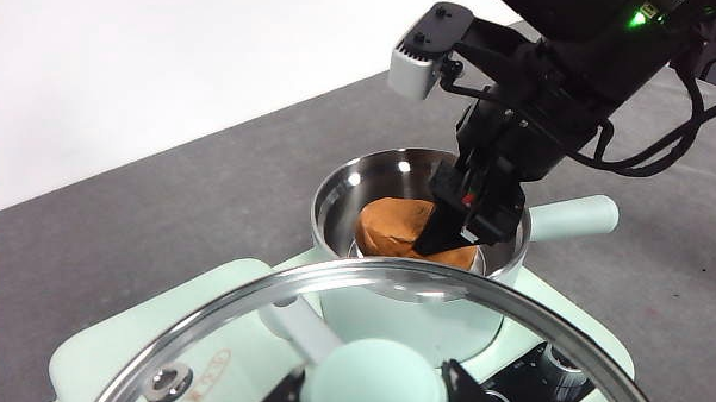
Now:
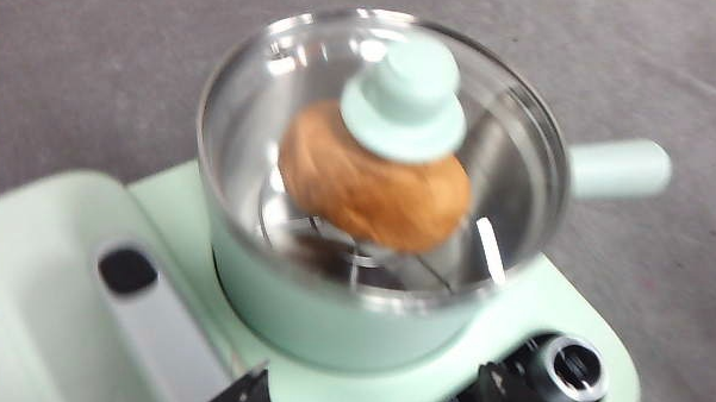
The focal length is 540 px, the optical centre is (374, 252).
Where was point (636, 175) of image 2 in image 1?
[596, 217]
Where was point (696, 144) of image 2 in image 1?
[679, 208]
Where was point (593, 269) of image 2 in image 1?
[603, 304]
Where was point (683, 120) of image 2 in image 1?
[665, 193]
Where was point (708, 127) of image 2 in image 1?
[687, 196]
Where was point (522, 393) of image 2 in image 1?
on the gripper
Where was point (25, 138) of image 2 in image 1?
[193, 260]
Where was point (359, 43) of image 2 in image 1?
[400, 163]
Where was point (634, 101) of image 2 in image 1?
[622, 185]
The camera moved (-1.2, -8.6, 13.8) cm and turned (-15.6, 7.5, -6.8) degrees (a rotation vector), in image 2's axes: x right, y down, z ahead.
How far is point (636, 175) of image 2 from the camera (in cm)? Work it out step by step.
Same point in image 1: (596, 217)
Lens distortion: small
Corrected for the turn = (596, 217) rotated by (15.6, -7.5, 6.8) degrees = (537, 91)
Disparity in x = 537 − 636 = -99 px
Pixels from centre = 537 − 374 = 163 px
Depth = (focal length × move right − pixels from centre × move ahead) ÷ disparity = (540 × (-1.2) − 163 × 13.8) ÷ (-99) = (-648 − 2249.4) ÷ (-99) = -2897.4 ÷ (-99) = 29.3 cm
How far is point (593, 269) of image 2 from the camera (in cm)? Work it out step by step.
Same point in image 1: (603, 304)
Lens distortion: small
Corrected for the turn = (603, 304) rotated by (15.6, -7.5, 6.8) degrees = (525, 179)
Disparity in y = 179 − 269 = -90 px
Pixels from centre = 179 − 252 = -73 px
Depth = (focal length × move down − pixels from centre × move ahead) ÷ disparity = (540 × (-8.6) − (-73) × 13.8) ÷ (-90) = (-4644 − (-1007.4)) ÷ (-90) = -3636.6 ÷ (-90) = 40.4 cm
